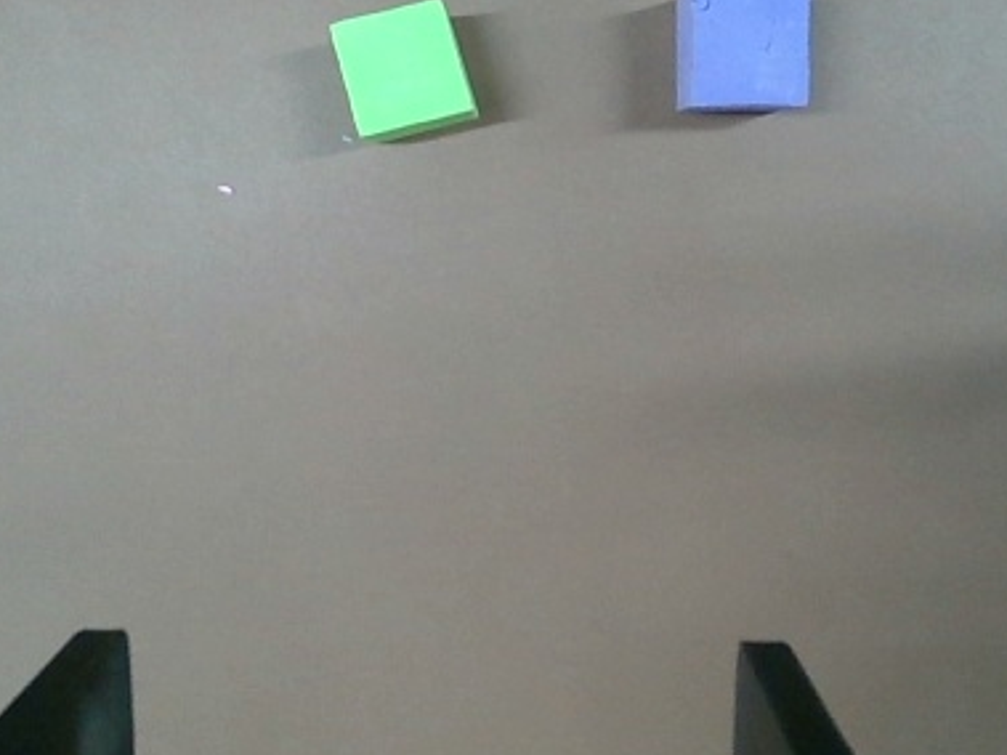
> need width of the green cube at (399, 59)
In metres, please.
0.059 metres
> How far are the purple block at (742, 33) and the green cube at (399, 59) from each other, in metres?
0.173 metres
